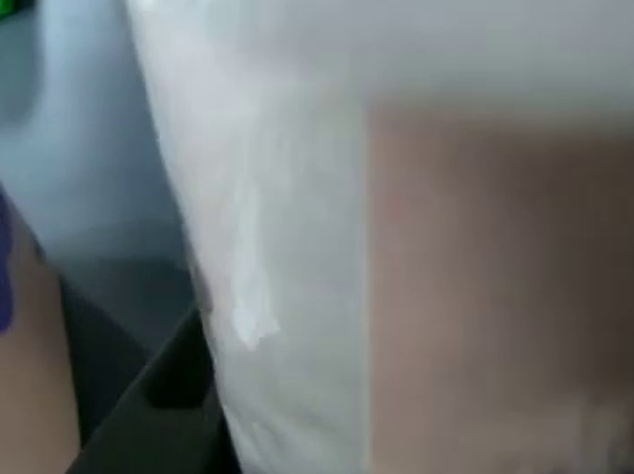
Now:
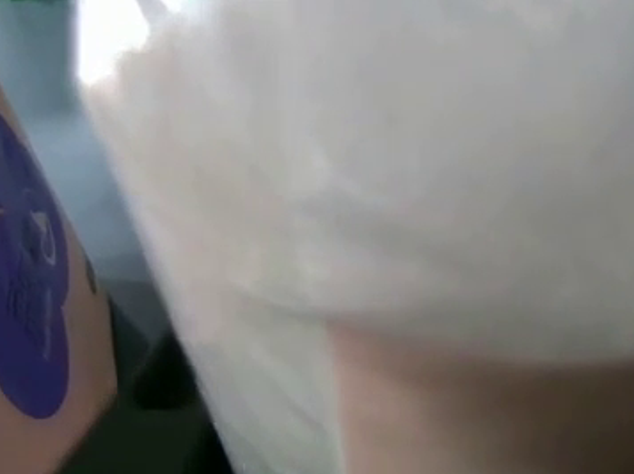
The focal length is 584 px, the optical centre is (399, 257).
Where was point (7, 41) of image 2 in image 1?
out of view
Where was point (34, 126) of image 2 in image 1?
out of view
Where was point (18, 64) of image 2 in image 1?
out of view
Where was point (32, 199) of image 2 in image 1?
out of view
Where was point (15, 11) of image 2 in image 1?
out of view
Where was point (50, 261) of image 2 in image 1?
out of view
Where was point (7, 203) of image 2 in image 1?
out of view
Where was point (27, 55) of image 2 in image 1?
out of view
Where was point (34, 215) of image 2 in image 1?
out of view
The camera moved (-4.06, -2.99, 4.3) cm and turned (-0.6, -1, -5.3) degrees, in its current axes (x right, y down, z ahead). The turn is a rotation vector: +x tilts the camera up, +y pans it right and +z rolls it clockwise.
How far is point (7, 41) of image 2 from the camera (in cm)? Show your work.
Match in image 1: out of view, so can't triangulate
Estimated depth ≈ 36.7 cm
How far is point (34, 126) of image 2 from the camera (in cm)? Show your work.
Match in image 1: out of view, so can't triangulate
Estimated depth ≈ 31.7 cm
